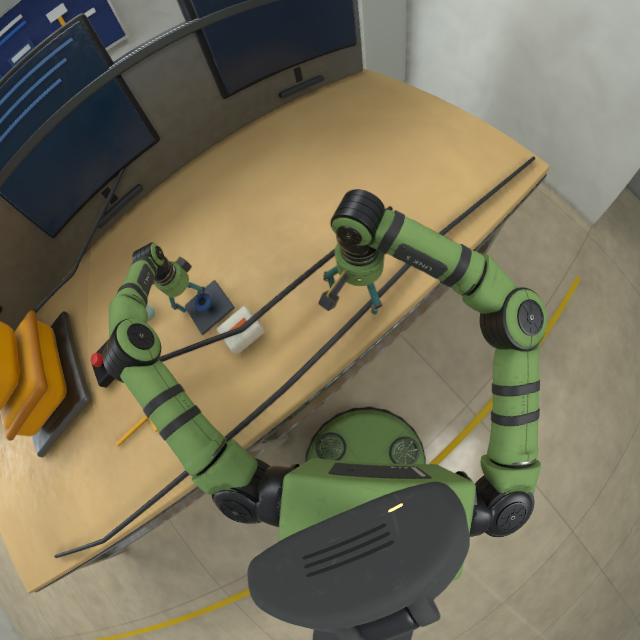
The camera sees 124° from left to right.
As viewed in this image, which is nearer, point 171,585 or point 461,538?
point 461,538

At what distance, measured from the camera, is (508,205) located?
2.643 feet

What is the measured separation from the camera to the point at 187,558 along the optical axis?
1268mm

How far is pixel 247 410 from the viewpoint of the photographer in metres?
0.701

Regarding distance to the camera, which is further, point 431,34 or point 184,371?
point 431,34

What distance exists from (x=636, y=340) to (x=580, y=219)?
1074mm

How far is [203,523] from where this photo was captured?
4.424 feet

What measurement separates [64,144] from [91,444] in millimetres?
1032

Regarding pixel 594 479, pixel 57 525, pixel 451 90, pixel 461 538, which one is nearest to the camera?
pixel 461 538

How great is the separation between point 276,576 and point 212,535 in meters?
1.674

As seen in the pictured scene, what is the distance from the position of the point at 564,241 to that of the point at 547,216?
0.241m

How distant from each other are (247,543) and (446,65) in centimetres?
376.8

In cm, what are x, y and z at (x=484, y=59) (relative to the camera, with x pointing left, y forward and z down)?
(-127.6, 140.1, -202.1)

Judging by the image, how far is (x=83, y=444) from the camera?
720mm

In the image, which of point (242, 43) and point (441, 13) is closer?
point (242, 43)

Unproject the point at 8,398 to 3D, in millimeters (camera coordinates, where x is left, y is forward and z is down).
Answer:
(1031, 561, 260)

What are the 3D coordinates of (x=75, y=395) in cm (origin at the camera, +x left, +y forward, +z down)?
(82.3, 73.5, 25.4)

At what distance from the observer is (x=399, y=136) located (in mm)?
972

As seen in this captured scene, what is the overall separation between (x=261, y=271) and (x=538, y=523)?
1944 mm

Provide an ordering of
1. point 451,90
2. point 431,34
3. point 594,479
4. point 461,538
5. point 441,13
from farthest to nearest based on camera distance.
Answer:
point 451,90
point 431,34
point 441,13
point 594,479
point 461,538

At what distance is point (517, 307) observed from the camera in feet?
1.124

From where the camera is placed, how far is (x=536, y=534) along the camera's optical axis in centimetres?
105.4

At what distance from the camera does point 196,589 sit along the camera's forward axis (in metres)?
1.183
